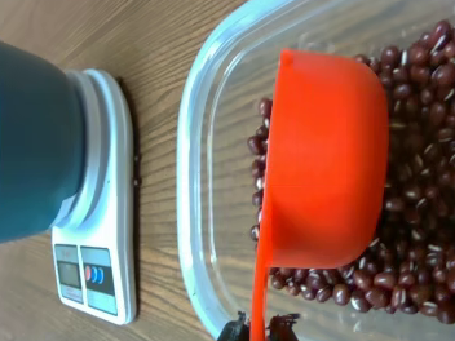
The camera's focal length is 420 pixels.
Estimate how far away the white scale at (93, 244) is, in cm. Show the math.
Actual span: about 21.4 cm
Edge pixels: (90, 70), (95, 315)
Span in pixels = sqrt((95 - 90)^2 + (315 - 70)^2) = 245 px
Distance = focal length * actual span / span in pixels = 420 * 21.4 / 245 = 36.7 cm
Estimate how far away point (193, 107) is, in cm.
15.6
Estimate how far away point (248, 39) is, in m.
0.142
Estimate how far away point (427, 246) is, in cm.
14.1
